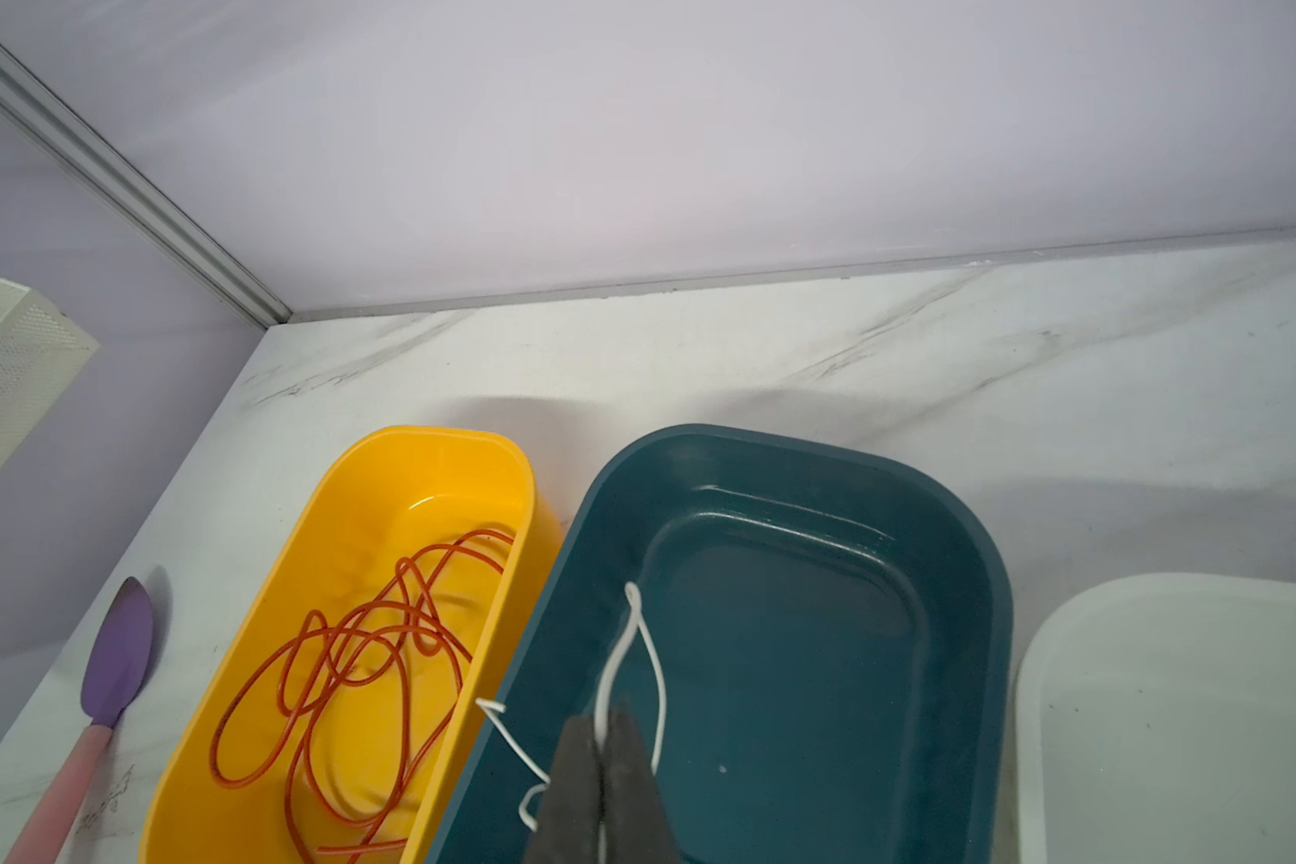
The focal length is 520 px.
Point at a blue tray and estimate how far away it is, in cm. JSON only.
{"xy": [817, 571], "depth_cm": 25.0}
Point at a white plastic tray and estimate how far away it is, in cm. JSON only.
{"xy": [1181, 677], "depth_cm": 18.2}
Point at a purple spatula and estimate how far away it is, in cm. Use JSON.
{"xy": [125, 636], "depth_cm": 41.7}
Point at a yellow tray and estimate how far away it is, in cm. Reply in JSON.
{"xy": [413, 488], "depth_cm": 36.0}
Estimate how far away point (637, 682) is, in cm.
25.7
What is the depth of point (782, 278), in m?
0.361
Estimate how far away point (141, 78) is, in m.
0.412
